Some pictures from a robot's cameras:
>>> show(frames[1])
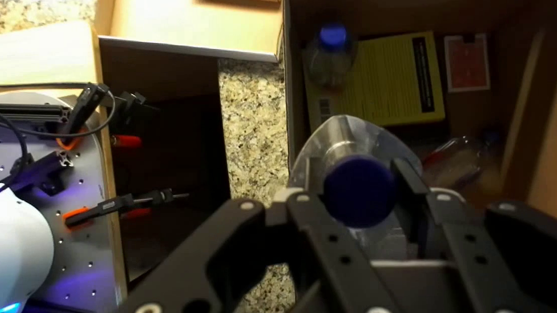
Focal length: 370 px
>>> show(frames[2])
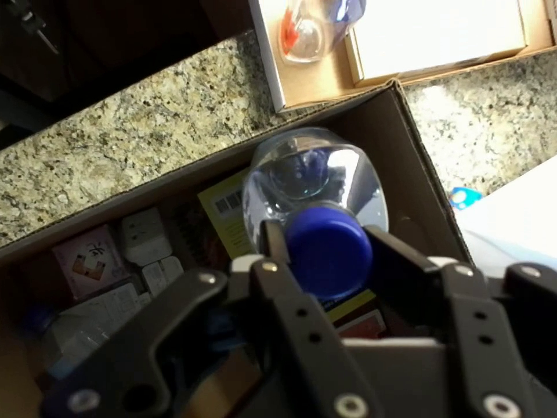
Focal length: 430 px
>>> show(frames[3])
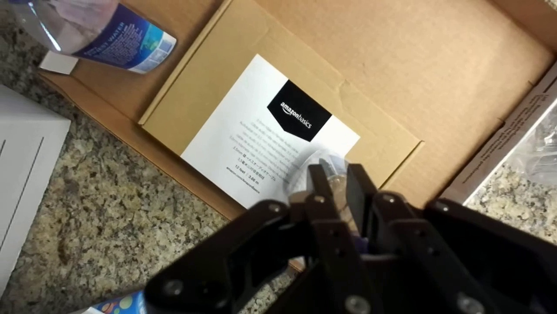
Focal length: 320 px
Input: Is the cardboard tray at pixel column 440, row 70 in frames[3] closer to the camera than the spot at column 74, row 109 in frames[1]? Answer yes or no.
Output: Yes
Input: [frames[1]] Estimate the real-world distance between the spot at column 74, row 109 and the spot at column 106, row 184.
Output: 0.116 meters
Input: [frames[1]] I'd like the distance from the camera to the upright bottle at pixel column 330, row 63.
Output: 0.428 meters
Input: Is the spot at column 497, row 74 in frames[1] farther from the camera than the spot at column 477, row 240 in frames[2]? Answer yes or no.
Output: Yes
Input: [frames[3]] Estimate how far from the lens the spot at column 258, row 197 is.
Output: 0.323 meters
